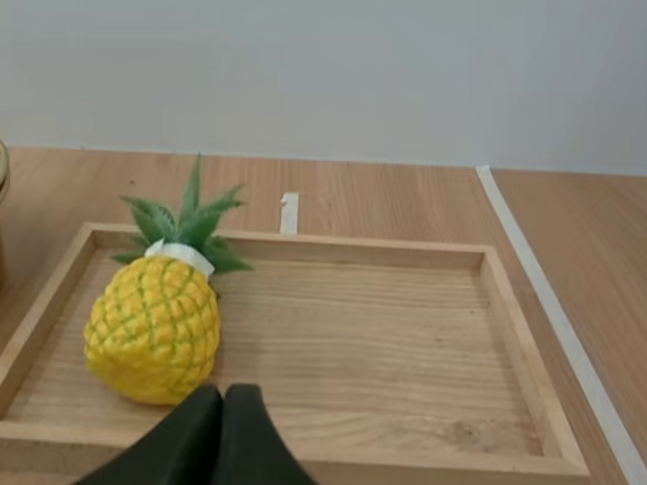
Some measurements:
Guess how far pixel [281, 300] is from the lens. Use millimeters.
322 mm
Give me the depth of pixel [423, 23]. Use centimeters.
42.7 cm
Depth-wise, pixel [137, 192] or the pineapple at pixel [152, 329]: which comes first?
The pineapple at pixel [152, 329]
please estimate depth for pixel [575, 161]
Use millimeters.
495 mm
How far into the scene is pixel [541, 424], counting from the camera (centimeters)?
25.6 cm
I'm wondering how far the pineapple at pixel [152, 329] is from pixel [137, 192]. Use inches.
9.0 in
